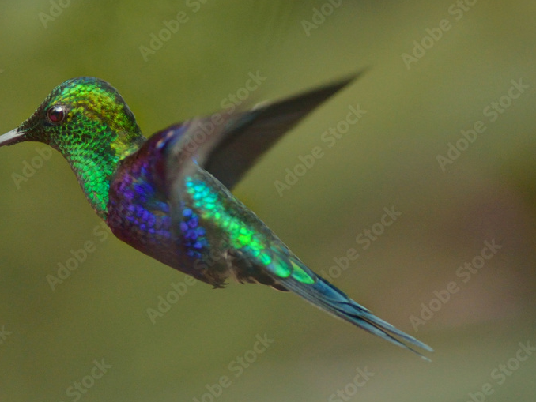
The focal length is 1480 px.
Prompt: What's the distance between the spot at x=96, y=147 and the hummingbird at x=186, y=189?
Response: 20 millimetres.

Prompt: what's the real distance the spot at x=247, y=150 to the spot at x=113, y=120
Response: 28 millimetres.

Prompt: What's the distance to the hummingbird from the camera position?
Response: 293 millimetres.

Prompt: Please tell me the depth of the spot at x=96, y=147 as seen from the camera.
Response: 291 millimetres.

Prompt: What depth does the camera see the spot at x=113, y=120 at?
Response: 296 millimetres.

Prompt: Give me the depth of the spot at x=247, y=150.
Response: 302 millimetres.

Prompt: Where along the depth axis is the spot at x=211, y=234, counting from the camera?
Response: 293 millimetres.

